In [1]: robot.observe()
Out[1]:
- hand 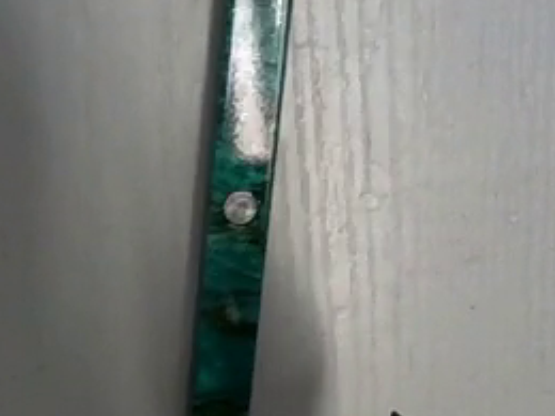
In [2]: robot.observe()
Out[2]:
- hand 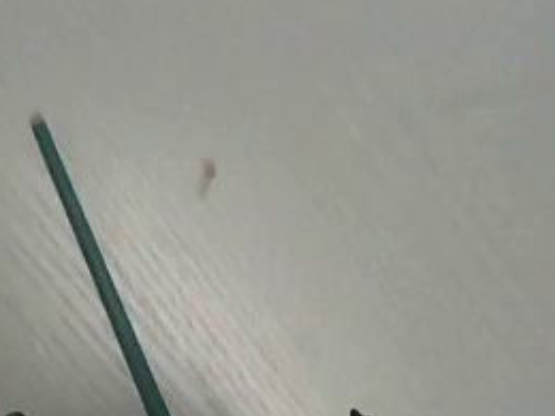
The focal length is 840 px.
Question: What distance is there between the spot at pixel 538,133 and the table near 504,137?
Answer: Approximately 11 mm

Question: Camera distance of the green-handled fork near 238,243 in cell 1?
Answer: Approximately 155 mm

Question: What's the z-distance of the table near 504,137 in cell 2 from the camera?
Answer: Approximately 254 mm

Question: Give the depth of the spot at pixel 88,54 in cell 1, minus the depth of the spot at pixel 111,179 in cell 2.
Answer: -79 mm

